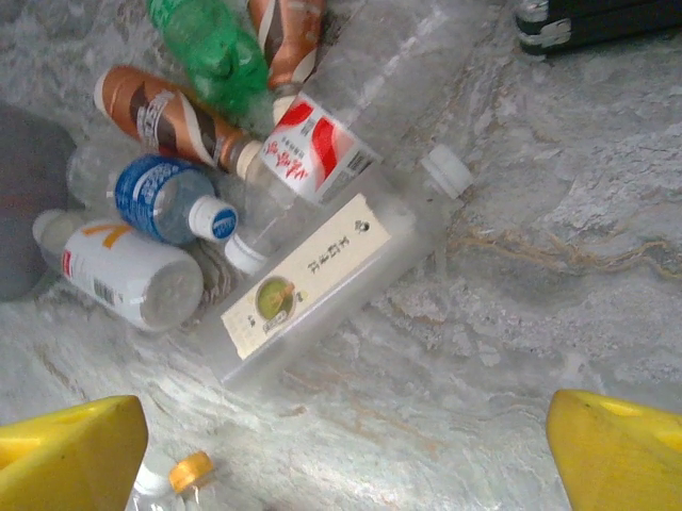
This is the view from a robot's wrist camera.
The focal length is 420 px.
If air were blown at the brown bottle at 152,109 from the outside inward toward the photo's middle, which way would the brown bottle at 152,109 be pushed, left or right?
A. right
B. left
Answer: A. right
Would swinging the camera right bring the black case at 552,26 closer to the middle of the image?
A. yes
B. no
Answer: A. yes
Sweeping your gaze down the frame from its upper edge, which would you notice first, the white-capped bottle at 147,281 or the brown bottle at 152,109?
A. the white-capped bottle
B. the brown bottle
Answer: B. the brown bottle
